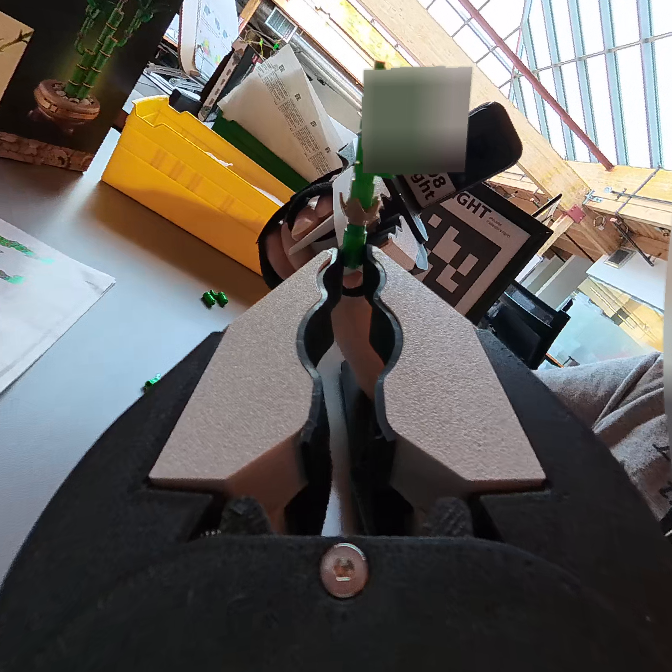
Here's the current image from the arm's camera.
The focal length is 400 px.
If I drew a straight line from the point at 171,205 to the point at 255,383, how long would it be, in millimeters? Just about 492 millimeters.
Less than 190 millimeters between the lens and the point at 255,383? Yep.
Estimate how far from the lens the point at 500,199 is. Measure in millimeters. The depth is 645 millimeters.
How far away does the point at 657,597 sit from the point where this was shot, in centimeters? The depth is 5.3 centimeters.
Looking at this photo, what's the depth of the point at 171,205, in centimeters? It's roughly 50.3 centimeters from the lens.
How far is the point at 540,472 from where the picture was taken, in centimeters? Close to 6.6 centimeters.
